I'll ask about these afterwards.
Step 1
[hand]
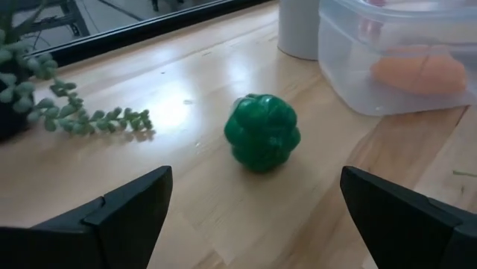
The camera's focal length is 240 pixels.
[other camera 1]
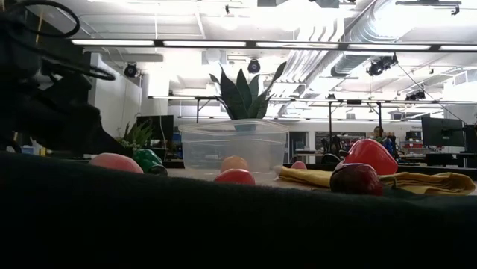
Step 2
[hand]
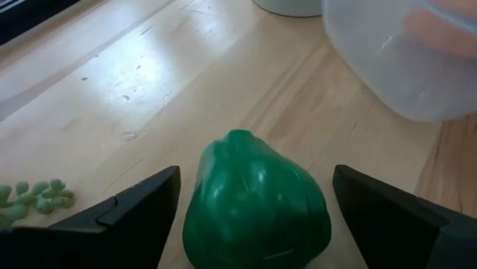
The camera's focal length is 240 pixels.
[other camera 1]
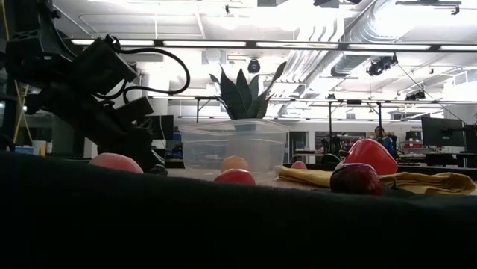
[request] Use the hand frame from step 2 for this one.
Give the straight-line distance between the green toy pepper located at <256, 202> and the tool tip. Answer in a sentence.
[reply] The fingertips are 1.6 inches from the green toy pepper located at <256, 202>.
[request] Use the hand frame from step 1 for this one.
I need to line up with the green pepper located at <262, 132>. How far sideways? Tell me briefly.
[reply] Just about 0.1 inches right.
